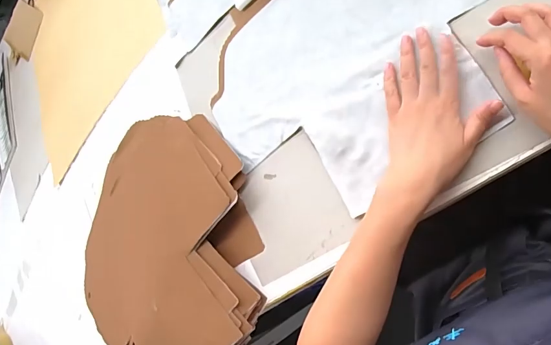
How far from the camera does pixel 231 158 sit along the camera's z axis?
512 mm

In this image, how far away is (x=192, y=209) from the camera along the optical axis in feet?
1.721

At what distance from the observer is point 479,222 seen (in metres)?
0.548

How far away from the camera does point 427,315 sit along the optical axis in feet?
1.721

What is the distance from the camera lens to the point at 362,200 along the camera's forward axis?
1.388 ft

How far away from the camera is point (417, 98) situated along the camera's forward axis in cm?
38.4

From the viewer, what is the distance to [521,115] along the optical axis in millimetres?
340

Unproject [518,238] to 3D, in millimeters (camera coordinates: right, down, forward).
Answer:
(306, 81, 433)

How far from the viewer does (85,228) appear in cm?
75.9

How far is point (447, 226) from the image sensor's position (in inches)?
23.13
